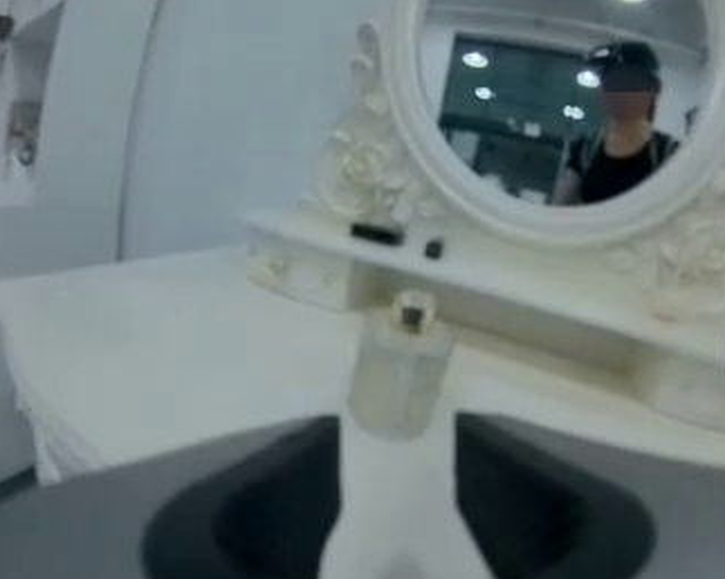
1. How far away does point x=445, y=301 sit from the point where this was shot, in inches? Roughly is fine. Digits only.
18
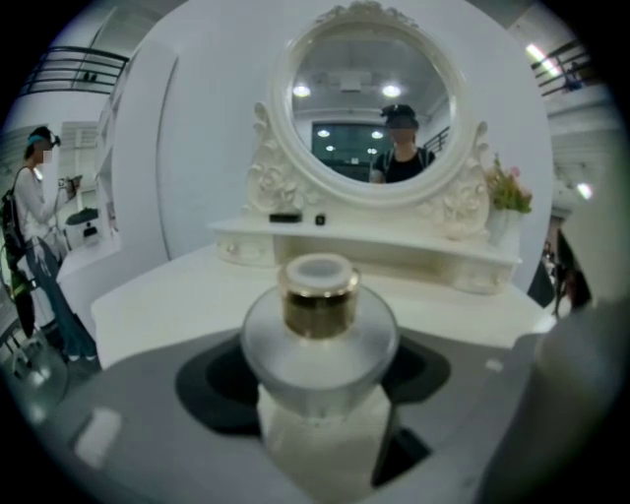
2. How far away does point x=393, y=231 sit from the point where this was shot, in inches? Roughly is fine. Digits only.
12
